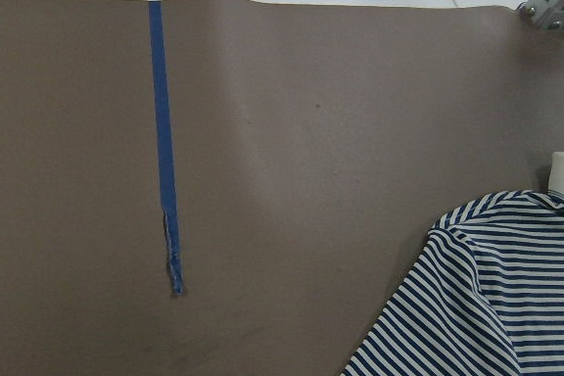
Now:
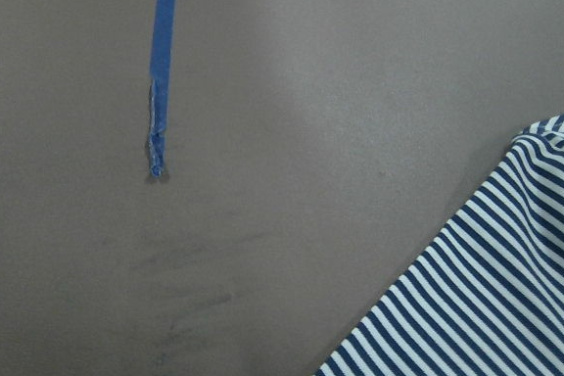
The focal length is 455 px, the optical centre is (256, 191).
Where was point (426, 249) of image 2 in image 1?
[373, 326]
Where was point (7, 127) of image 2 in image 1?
[59, 264]
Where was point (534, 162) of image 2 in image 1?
[443, 251]
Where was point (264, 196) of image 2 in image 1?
[257, 298]
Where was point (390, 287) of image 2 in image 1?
[351, 358]
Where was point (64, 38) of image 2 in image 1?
[89, 181]
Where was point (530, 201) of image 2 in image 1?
[442, 281]
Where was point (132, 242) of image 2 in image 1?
[167, 347]
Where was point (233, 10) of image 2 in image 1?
[216, 142]
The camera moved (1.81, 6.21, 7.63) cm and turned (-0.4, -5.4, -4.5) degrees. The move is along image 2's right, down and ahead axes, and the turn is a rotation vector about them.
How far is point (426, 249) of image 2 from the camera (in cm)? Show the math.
Same point in image 1: (373, 326)
Lens distortion: small
With the camera's turn undone = (373, 326) rotated by (0.4, 5.4, 4.5) degrees = (408, 337)
Parallax in y = 337 − 249 = 88 px
Pixels from centre = 337 − 191 = 146 px
Depth = (focal length × move down − pixels from centre × move ahead) ÷ parallax = (455 × 6.21 − 146 × 7.63) ÷ 88 = (2825.55 − 1113.98) ÷ 88 = 1711.57 ÷ 88 = 19.4 cm
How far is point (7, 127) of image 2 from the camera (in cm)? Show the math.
Same point in image 1: (59, 264)
Lens distortion: small
With the camera's turn undone = (59, 264) rotated by (0.4, 5.4, 4.5) degrees = (103, 245)
Parallax in y = 245 − 127 = 118 px
Pixels from centre = 245 − 191 = 54 px
Depth = (focal length × move down − pixels from centre × move ahead) ÷ parallax = (455 × 6.21 − 54 × 7.63) ÷ 118 = (2825.55 − 412.02) ÷ 118 = 2413.53 ÷ 118 = 20.5 cm
